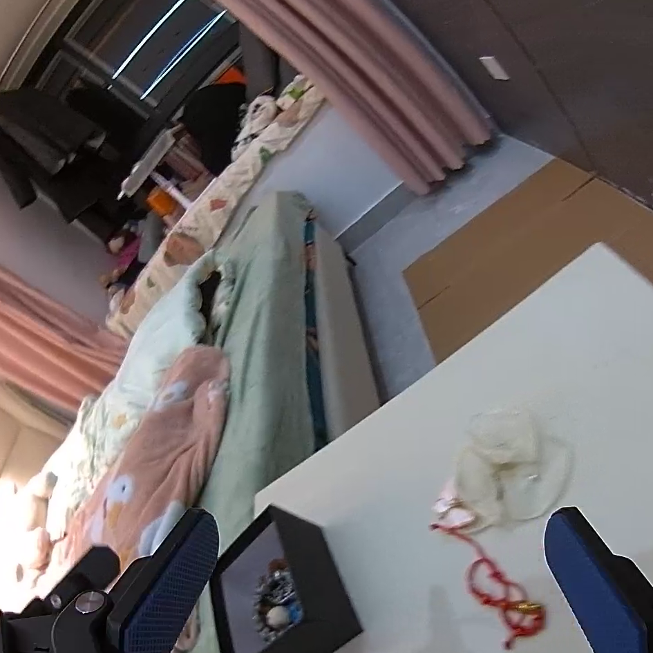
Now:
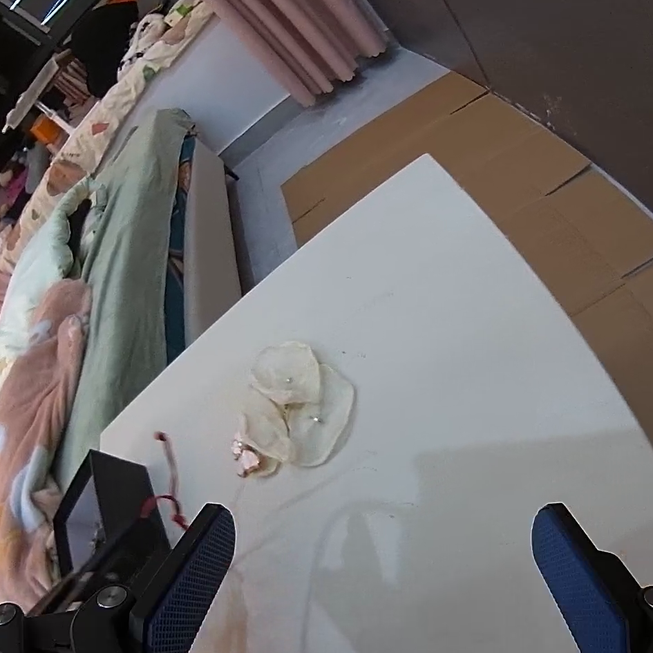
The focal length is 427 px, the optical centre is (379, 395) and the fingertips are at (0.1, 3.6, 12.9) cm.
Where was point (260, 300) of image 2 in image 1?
[461, 371]
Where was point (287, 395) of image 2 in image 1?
[508, 454]
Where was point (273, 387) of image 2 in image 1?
[490, 448]
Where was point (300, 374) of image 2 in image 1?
[514, 438]
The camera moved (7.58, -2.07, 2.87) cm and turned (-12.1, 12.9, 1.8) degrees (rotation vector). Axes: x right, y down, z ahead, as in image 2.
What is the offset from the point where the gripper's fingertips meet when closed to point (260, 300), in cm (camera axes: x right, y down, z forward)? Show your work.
Same point in image 1: (461, 371)
Lens distortion: small
Without the rotation = (461, 371) rotated by (12.1, -12.9, -1.8) degrees = (362, 278)
Shift in x = 362 - 260 = 102 px
Pixels from centre = 362 - 379 = -17 px
Depth = (focal length * move right - pixels from centre * move ahead) / shift = (427 * 7.58 - (-17) * 2.87) / 102 = (3236.66 - (-48.79)) / 102 = 3285.45 / 102 = 32.2 cm
Right of the camera ~ -9.4 cm
Down from the camera ~ -7.5 cm
Offset = (right, down, depth) - fingertips = (-9.4, -7.5, 32.2) - (0.1, 3.6, 12.9) = (-9.5, -11.1, 19.3) cm
If I closed now, would that point be between the fingertips? no
